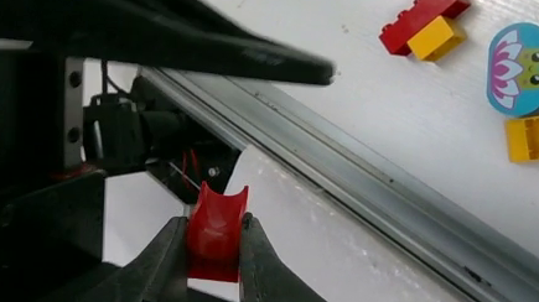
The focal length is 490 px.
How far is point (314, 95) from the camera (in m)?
0.48
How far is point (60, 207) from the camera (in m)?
0.17
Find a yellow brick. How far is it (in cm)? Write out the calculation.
Pixel: (440, 36)
Edge pixels: (417, 55), (456, 23)
Span in the image = sqrt((456 - 417)^2 + (55 - 23)^2) = 50 px
Real span: about 3.6 cm
Depth = focal length * real span / span in the image = 490 * 3.6 / 50 = 35.3 cm
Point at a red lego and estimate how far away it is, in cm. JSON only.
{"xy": [446, 1], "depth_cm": 35.8}
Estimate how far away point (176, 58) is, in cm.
11.8
